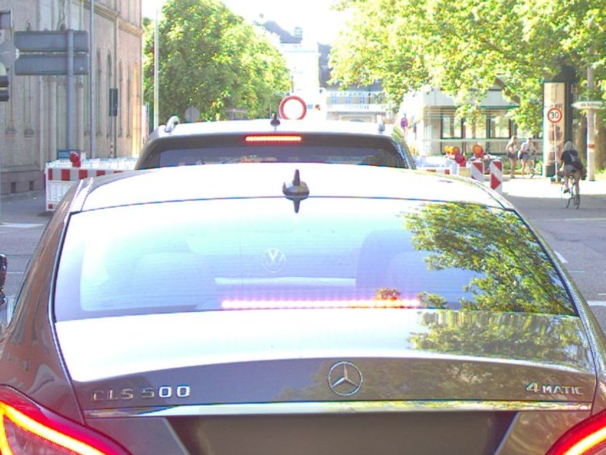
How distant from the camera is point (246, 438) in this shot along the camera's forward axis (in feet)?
18.8

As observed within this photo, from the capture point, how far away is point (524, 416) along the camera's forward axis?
5.72 metres

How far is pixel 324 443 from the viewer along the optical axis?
569 cm

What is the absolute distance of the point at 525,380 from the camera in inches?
224

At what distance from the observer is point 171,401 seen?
5.69 metres

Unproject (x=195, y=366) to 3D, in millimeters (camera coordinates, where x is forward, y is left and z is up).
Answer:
(5842, 249, -321)

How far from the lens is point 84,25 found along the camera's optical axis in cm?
7250

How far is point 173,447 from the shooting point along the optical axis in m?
5.73

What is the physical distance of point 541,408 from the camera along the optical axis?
18.9 feet

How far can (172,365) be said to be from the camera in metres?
5.72

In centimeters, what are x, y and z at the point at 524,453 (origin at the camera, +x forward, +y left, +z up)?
(573, -51, -51)
